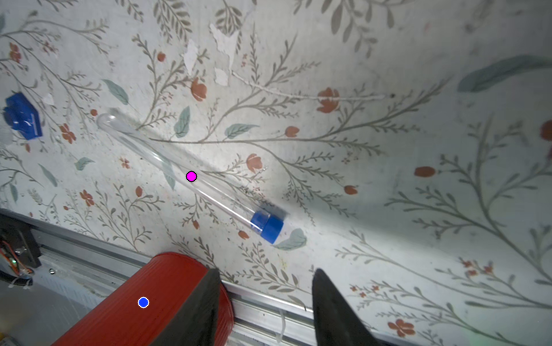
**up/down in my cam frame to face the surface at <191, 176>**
Shift up.

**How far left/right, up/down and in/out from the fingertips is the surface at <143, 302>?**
Move the gripper 9 centimeters to the left, 6 centimeters down and 2 centimeters forward.

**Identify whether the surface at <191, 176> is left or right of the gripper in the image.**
Left, that's it.

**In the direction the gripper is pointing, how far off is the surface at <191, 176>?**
7 centimeters or so.

